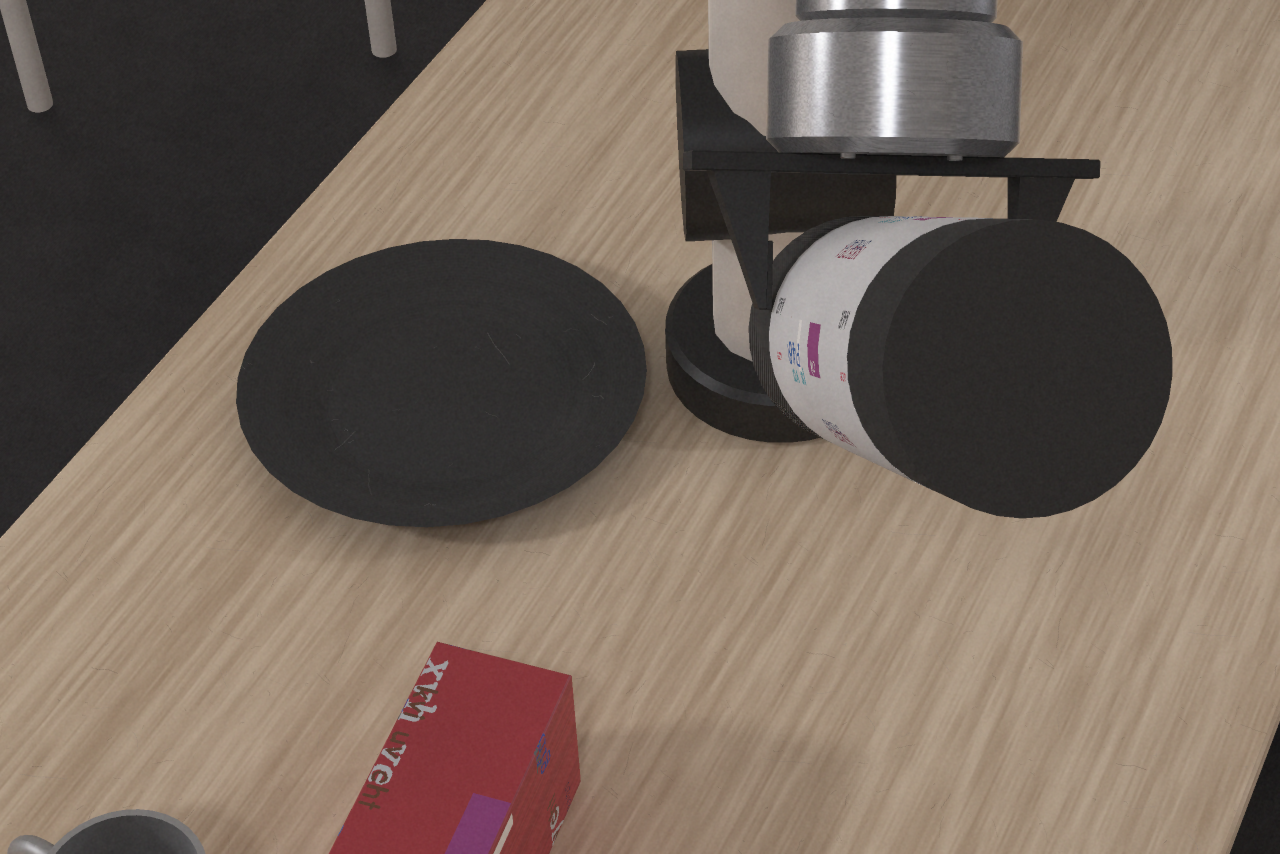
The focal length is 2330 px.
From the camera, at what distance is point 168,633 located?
1.140m

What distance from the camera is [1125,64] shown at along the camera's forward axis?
4.700 ft

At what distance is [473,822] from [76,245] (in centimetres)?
154.4

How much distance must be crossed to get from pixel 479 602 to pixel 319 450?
132mm

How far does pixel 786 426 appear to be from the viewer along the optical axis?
1203 mm

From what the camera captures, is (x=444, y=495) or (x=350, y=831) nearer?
(x=350, y=831)

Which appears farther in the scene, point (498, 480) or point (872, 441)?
point (498, 480)

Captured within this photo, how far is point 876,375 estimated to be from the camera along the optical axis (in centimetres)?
59.1

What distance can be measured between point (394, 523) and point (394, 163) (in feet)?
1.016

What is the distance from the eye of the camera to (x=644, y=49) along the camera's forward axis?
1.459 m

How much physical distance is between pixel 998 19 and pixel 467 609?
1.864 ft

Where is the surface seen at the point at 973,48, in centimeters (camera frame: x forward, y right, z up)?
(69.5, 10.0, 11.3)

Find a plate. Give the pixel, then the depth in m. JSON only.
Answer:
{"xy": [441, 383], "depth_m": 1.250}

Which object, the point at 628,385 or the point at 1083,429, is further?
the point at 628,385

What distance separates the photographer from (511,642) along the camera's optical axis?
1.129 meters

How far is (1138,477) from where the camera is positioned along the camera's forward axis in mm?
1192

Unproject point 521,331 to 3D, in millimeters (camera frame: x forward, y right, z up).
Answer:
(1276, -65, 52)

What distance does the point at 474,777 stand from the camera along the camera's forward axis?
97.6 centimetres
